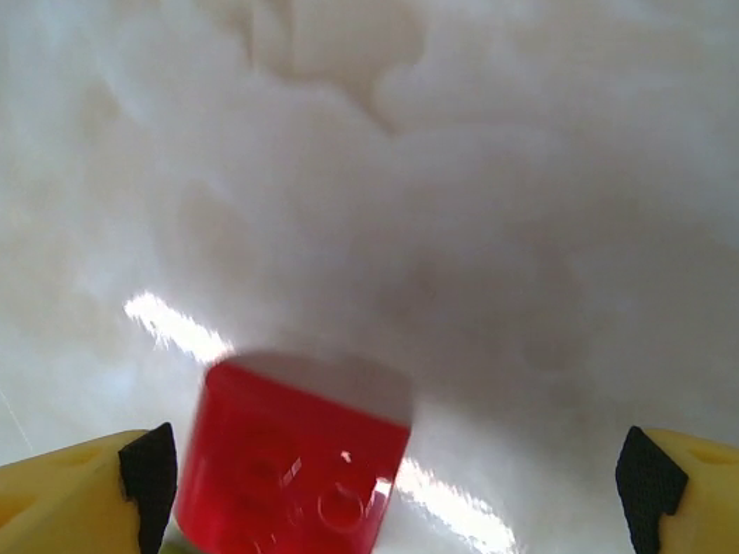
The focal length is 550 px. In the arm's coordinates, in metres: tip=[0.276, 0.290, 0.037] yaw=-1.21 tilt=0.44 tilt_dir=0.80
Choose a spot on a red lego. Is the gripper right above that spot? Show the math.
Red lego: at (289, 471)
Where the gripper would land: (418, 406)
Gap right in the image ≈ -0.022 m
Gap up in the image ≈ -0.008 m
Image right, in the arm's axes = (cos(yaw), sin(yaw)) = (cos(-1.21), sin(-1.21)) = (0.353, -0.936)
Image up, in the arm's axes = (-sin(yaw), cos(yaw)) = (0.936, 0.353)
Move = gap right × image right + gap up × image up = -0.022 × (0.353, -0.936) + (-0.008) × (0.936, 0.353) = (-0.015, 0.018) m
Target = tip + move = (0.276, 0.290) + (-0.015, 0.018) = (0.261, 0.308) m
Distance to move = √((-0.015)² + 0.018²) = 0.023 m
Lined up (within 0.02 m)? 0.023 ≥ 0.02, so no
